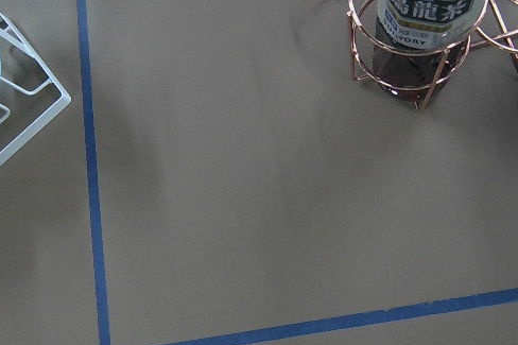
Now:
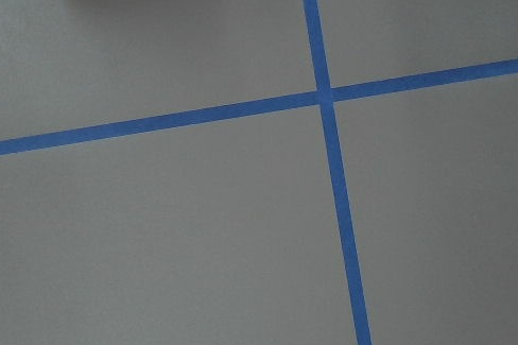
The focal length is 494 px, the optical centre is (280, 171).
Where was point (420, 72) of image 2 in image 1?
[184, 340]
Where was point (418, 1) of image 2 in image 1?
[184, 276]
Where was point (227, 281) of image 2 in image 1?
out of view
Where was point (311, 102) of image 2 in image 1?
out of view
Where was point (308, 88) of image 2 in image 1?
out of view
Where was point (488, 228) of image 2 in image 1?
out of view
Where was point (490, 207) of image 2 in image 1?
out of view
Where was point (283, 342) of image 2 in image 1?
out of view
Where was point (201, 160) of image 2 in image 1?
out of view
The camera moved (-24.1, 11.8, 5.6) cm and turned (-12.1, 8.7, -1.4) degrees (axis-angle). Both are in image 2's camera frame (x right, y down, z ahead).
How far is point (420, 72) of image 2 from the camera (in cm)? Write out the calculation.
Same point in image 1: (184, 340)
Lens distortion: small
Without the rotation = (184, 340) rotated by (12.1, -8.7, 1.4) degrees = (107, 231)
Shift in x = 107 - 420 = -313 px
Pixels from centre = 107 - 280 = -173 px
Depth = (focal length * move right - pixels from centre * move ahead) / shift = (494 * (-24.1) - (-173) * 5.6) / (-313) = (-11905.4 - (-968.8)) / (-313) = -10936.6 / (-313) = 34.9 cm
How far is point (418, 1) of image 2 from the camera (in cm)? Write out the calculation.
Same point in image 1: (184, 276)
Lens distortion: small
Without the rotation = (184, 276) rotated by (12.1, -8.7, 1.4) degrees = (105, 169)
Shift in x = 105 - 418 = -313 px
Pixels from centre = 105 - 280 = -175 px
Depth = (focal length * move right - pixels from centre * move ahead) / shift = (494 * (-24.1) - (-175) * 5.6) / (-313) = (-11905.4 - (-980)) / (-313) = -10925.4 / (-313) = 34.9 cm
